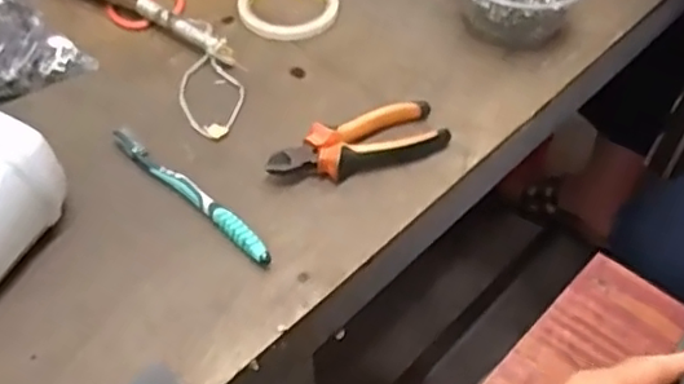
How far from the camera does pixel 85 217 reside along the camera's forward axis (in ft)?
1.90

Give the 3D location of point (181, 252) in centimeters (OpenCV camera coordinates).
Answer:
(-11.9, 4.7, 55.8)

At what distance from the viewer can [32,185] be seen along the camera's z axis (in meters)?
0.52

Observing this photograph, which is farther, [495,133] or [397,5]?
[397,5]

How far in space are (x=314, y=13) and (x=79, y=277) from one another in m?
0.34

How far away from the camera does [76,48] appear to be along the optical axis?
27.26 inches

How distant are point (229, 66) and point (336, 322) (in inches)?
10.39

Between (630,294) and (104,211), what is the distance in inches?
16.41

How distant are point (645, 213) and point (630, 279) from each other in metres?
0.32

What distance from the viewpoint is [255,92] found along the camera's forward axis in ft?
2.21

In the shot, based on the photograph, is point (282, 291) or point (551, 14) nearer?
point (282, 291)

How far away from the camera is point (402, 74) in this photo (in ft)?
2.27

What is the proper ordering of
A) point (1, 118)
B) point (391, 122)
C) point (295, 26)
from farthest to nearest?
point (295, 26) → point (391, 122) → point (1, 118)

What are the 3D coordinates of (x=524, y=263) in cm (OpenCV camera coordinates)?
(30.3, 11.9, 119.2)

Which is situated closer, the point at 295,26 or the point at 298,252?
the point at 298,252

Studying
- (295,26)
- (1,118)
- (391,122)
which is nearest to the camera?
(1,118)

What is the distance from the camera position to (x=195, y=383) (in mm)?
486

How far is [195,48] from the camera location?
2.283 feet

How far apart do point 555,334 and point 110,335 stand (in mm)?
325

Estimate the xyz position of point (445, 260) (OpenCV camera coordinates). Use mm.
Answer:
(199, 132, 1382)

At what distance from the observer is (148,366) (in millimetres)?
495

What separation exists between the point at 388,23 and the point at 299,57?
0.322 feet

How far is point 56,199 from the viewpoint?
551 mm
